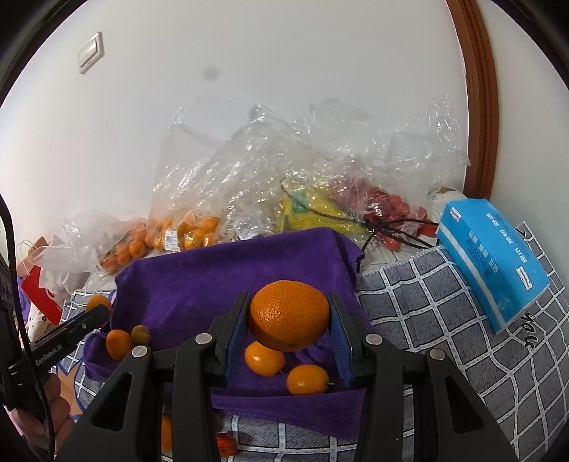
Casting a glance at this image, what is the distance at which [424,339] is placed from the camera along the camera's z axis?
0.546 feet

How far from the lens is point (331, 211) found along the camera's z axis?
0.294 m

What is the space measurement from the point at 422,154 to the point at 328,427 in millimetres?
369

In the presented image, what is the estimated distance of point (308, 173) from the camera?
11.21 inches

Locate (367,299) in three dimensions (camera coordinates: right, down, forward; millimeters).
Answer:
(83, 61, 217)

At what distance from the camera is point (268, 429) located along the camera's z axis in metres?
0.134

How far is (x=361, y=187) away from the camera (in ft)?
0.877

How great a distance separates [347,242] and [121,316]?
33.1 cm

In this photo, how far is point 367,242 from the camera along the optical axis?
0.857ft

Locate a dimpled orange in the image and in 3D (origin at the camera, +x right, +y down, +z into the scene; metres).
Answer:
(289, 315), at (0.000, 0.032, 0.094)

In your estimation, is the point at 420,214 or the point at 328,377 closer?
the point at 328,377

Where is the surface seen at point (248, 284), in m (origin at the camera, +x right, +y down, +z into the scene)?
(-0.051, 0.054, 0.272)

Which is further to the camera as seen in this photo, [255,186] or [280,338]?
[255,186]

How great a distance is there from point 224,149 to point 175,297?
0.245m

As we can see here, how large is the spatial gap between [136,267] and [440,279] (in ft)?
1.443

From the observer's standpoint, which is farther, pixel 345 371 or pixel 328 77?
pixel 328 77

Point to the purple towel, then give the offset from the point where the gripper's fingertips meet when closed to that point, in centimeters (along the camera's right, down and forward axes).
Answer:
(221, 281), offset (-9.3, 1.7, 15.7)

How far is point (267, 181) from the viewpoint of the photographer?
0.317 meters

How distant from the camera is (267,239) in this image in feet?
0.943
